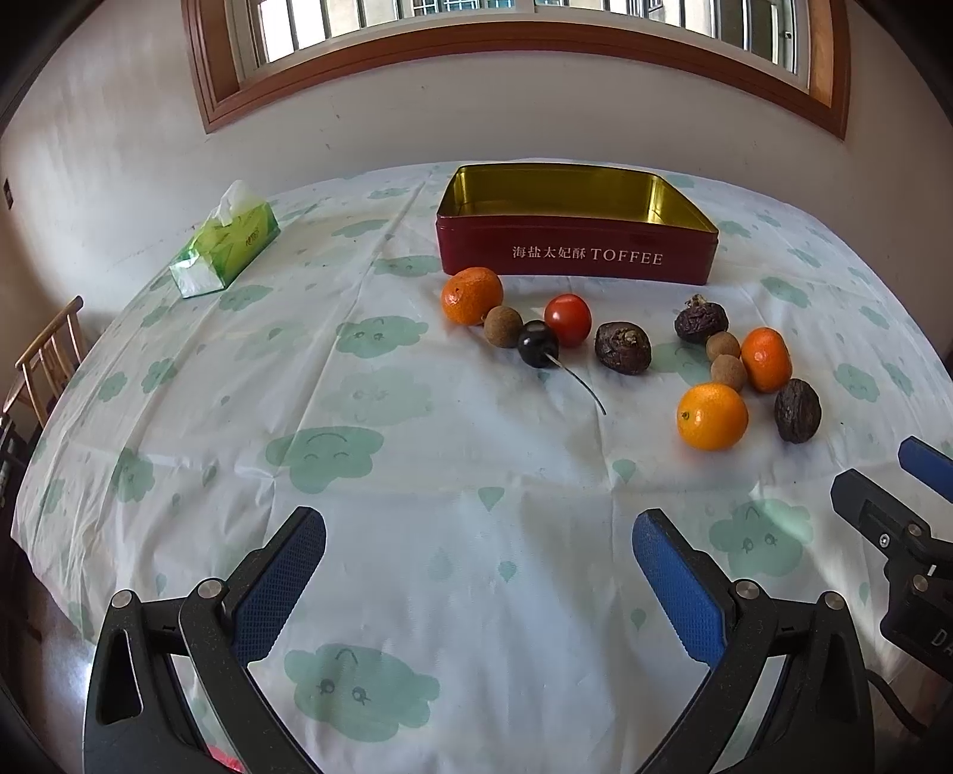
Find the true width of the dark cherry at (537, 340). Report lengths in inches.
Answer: 0.9
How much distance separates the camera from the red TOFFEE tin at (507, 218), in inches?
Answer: 9.5
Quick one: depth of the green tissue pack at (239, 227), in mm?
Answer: 338
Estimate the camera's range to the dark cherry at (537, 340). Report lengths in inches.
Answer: 7.8
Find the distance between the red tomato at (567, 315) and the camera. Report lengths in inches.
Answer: 8.1
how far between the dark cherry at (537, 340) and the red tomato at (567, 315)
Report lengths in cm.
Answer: 2.7
